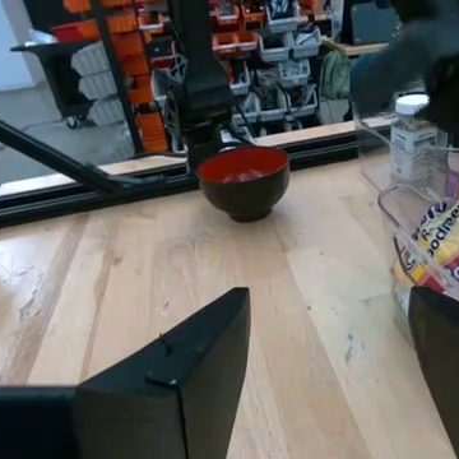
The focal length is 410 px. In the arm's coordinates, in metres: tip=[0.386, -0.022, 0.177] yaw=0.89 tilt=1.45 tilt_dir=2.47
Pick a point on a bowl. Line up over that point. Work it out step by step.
Bowl: at (226, 172)
Where the gripper would land: below the image
Offset right in the image ≈ -0.108 m
Offset up in the image ≈ 0.425 m
Image right, in the arm's axes = (cos(yaw), sin(yaw)) = (cos(0.89), sin(0.89)) = (0.629, 0.777)
Image up, in the arm's axes = (-sin(yaw), cos(yaw)) = (-0.777, 0.629)
Move = offset right * image right + offset up * image up = -0.108 * (0.629, 0.777) + 0.425 * (-0.777, 0.629) = (-0.398, 0.183) m
New position = tip + move = (0.386, -0.022) + (-0.398, 0.183) = (-0.012, 0.161) m
Length of the move = sqrt((-0.398)^2 + 0.183^2) = 0.438 m
Already lined up (within 0.02 m)? 0.438 >= 0.02, so no
